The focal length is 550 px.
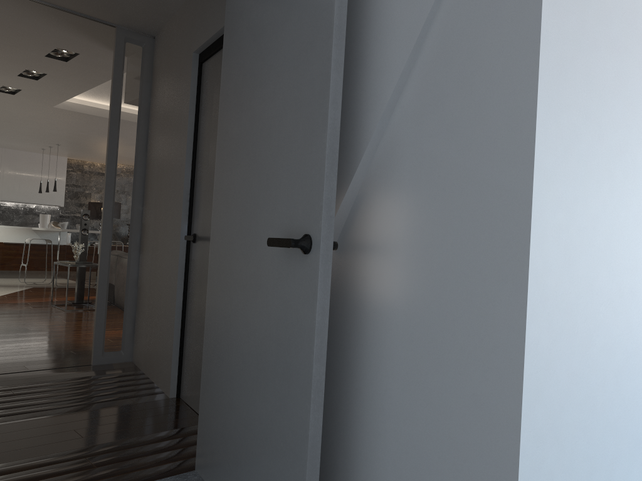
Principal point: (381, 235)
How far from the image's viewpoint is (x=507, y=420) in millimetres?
1189

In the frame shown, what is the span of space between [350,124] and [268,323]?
69cm

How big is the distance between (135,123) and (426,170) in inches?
136

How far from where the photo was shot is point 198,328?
311cm

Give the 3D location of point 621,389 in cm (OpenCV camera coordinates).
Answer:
(60, 39, 139)

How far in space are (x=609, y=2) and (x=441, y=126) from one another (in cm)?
50

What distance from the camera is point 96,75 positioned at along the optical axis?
5.39m

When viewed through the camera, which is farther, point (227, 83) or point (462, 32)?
point (227, 83)

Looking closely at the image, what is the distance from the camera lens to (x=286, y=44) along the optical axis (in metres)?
1.82

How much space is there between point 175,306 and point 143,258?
3.19 feet

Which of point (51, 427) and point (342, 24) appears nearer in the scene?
point (342, 24)

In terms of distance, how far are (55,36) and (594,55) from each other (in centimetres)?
450

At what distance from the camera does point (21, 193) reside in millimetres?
10892

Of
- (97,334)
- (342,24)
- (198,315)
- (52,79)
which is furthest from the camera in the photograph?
(52,79)

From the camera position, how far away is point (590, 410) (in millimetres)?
1310

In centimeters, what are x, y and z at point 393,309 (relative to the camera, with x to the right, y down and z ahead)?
(3, 21, 155)

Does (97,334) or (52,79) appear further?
(52,79)

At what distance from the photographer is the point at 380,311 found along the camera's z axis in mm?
1598

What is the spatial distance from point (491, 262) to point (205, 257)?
2.21m

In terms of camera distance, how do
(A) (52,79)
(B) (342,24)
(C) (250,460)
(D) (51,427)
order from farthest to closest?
1. (A) (52,79)
2. (D) (51,427)
3. (C) (250,460)
4. (B) (342,24)

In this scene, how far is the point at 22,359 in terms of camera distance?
4050mm

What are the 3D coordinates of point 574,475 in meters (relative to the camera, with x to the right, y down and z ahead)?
(0.45, 0.56, 1.27)

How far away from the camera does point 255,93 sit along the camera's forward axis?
6.59 feet
